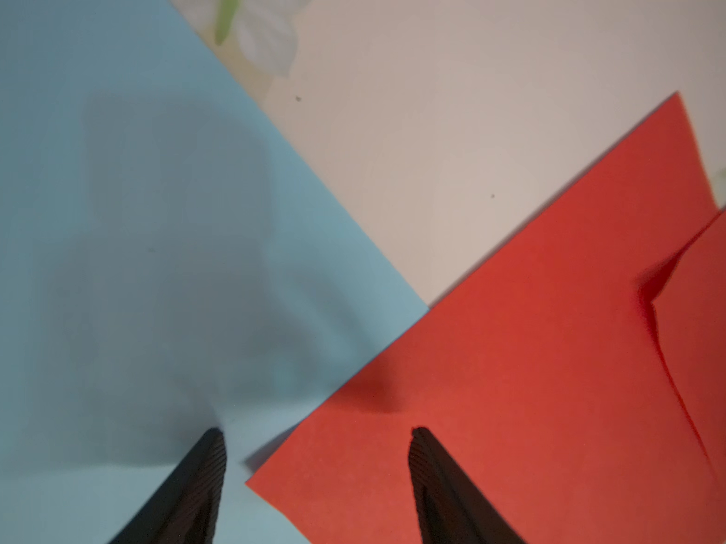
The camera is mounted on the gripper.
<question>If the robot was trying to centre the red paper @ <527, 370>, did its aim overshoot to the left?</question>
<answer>yes</answer>
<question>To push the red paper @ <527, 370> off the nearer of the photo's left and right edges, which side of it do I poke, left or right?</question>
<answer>left</answer>
